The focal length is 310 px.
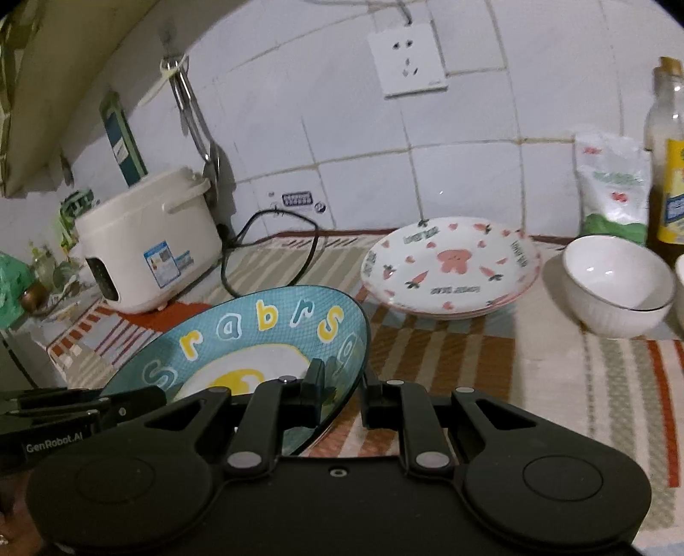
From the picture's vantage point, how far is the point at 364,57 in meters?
0.335

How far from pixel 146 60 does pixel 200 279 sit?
0.512 m

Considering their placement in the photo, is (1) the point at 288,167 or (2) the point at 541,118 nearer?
(2) the point at 541,118

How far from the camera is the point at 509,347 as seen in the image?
0.245 m

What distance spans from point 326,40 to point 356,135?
153 mm

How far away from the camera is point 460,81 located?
306mm

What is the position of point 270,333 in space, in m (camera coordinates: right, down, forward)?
(-0.048, 0.027, 0.229)

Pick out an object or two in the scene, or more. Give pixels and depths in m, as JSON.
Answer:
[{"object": "table", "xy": [535, 364], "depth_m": 0.221}, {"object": "white plate", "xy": [449, 270], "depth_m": 0.354}]

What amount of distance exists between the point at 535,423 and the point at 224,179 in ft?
2.085

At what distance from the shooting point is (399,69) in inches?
12.73

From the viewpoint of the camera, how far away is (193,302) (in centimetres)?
48.4

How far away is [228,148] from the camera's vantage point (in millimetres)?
525

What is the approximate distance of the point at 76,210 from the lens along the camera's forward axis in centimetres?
82.5

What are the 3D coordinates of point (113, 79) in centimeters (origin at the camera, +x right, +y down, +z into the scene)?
(-56.6, -54.9, 50.9)

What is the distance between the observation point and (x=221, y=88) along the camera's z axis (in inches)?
17.49

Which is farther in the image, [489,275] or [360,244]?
[360,244]

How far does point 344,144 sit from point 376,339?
29.7cm

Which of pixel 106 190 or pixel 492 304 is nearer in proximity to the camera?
pixel 492 304
